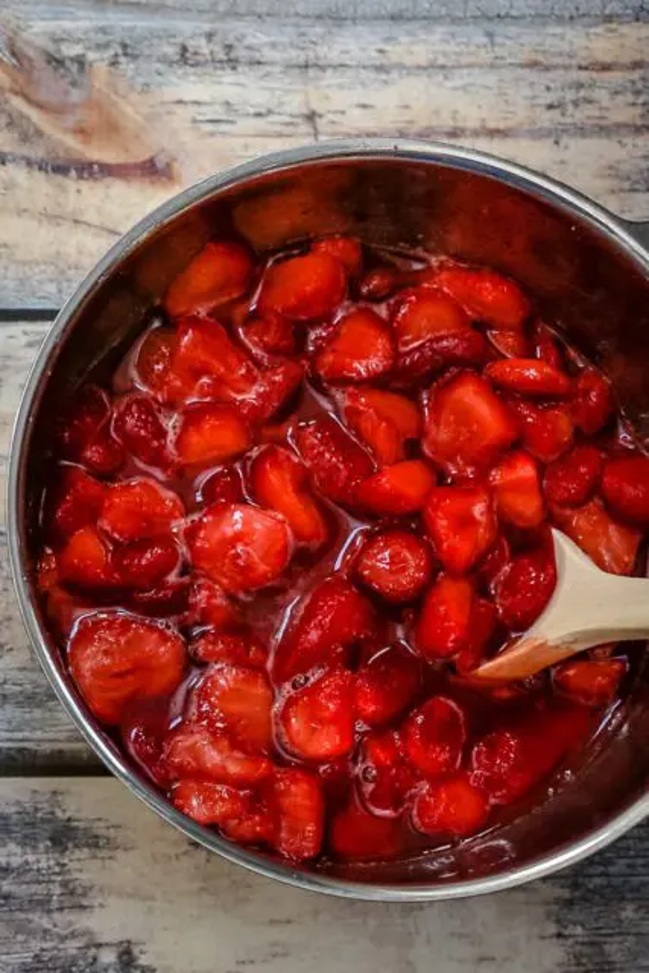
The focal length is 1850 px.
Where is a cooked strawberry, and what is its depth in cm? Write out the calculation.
Position in the image: (526, 751)
Edges: (476, 785), (587, 710)
Apparent size = √((587 - 476)² + (785 - 710)²) = 134 px
Real size ≈ 3.8 cm
Depth = focal length × real size / apparent size = 1850 × 3.8 / 134 = 52.5 cm
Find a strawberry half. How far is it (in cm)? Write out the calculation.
Position in the image: (123, 662)
Edges: (70, 669), (184, 654)
Apparent size = √((184 - 70)² + (669 - 654)²) = 115 px
Real size ≈ 3.1 cm
Depth = focal length × real size / apparent size = 1850 × 3.1 / 115 = 49.9 cm
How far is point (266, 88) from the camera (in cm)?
55.3
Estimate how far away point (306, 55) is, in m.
0.554
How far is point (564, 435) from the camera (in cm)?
52.6
